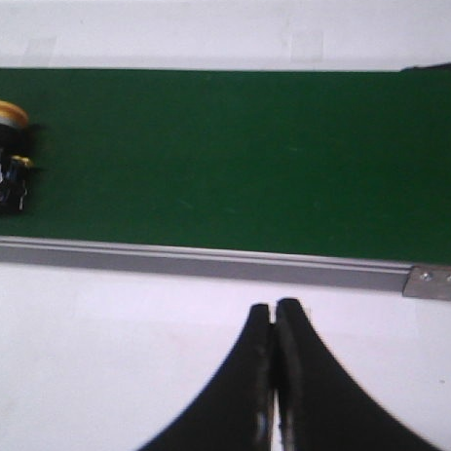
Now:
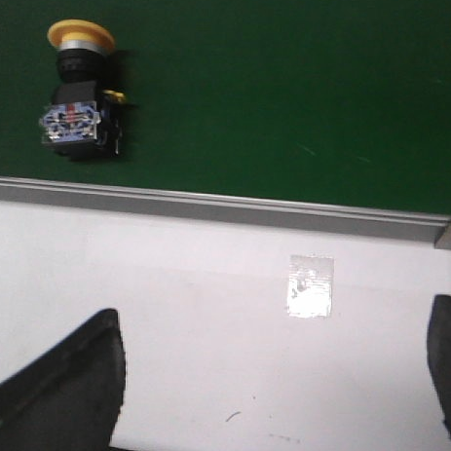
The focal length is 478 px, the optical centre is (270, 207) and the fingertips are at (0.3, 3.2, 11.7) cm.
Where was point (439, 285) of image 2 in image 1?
[410, 331]
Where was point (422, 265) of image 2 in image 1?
[394, 313]
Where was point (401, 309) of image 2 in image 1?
[380, 354]
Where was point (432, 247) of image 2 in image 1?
[401, 296]
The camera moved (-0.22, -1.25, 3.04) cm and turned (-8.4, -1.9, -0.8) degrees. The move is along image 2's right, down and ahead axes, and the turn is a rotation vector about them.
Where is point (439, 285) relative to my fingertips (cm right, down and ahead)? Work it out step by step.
Same point in image 1: (410, 331)
Lens distortion: small
Corrected for the turn = (410, 331) rotated by (8.4, 1.9, 0.8) degrees = (422, 261)
Parallax in y = 261 − 285 = -24 px
Pixels from centre = 261 − 207 = 54 px
Depth = (focal length × move down − pixels from centre × move ahead) / parallax = (478 × (-1.25) − 54 × 3.04) / (-24) = (-597.5 − 164.16) / (-24) = -761.66 / (-24) = 31.7 cm
Right of the camera = (x − centre x) × depth / focal length = (439 − 270) × 31.7 / 478 = 11.2 cm
Down from the camera = (y − centre y) × depth / focal length = (285 − 207) × 31.7 / 478 = 5.2 cm
Offset = (right, down, depth) − fingertips = (11.2, 5.2, 31.7) − (0.3, 3.2, 11.7) = (10.9, 2.0, 20.0) cm
Between the fingers? no
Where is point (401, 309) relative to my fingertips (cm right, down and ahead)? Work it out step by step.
Same point in image 1: (380, 354)
Lens distortion: small
Corrected for the turn = (380, 354) rotated by (8.4, 1.9, 0.8) degrees = (391, 283)
Parallax in y = 283 − 309 = -26 px
Pixels from centre = 283 − 207 = 76 px
Depth = (focal length × move down − pixels from centre × move ahead) / parallax = (478 × (-1.25) − 76 × 3.04) / (-26) = (-597.5 − 231.04) / (-26) = -828.54 / (-26) = 31.9 cm
Right of the camera = (x − centre x) × depth / focal length = (401 − 270) × 31.9 / 478 = 8.7 cm
Down from the camera = (y − centre y) × depth / focal length = (309 − 207) × 31.9 / 478 = 6.8 cm
Offset = (right, down, depth) − fingertips = (8.7, 6.8, 31.9) − (0.3, 3.2, 11.7) = (8.4, 3.6, 20.2) cm
Between the fingers? no
